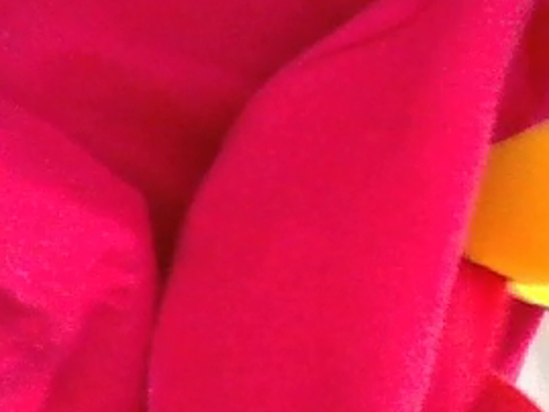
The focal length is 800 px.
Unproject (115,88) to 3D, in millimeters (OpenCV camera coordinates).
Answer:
(-29, -21, 154)

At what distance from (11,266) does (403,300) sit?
68mm

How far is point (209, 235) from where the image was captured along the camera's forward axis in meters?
0.141

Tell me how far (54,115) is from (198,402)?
0.056 meters

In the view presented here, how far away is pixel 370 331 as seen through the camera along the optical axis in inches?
4.10

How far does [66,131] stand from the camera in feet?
0.476

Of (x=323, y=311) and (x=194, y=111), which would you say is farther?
(x=194, y=111)

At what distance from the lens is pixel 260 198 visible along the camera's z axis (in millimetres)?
137

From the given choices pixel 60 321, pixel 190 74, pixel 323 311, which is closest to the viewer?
pixel 323 311

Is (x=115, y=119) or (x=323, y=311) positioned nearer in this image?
(x=323, y=311)

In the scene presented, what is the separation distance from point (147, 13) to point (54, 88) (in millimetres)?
26

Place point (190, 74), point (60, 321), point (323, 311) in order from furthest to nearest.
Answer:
point (190, 74) > point (60, 321) > point (323, 311)

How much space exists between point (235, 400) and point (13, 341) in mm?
43

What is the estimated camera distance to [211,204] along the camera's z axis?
145mm

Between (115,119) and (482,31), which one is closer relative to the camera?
(482,31)

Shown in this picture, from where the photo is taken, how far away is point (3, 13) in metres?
0.142

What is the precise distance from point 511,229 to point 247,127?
51 mm

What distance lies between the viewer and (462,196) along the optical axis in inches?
4.36

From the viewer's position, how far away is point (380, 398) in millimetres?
96

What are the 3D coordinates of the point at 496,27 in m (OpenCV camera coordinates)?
(0.033, -0.027, 0.121)

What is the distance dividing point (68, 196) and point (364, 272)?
0.181ft

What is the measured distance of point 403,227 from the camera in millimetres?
111

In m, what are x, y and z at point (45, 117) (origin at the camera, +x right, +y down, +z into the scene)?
(-0.038, -0.015, 0.143)
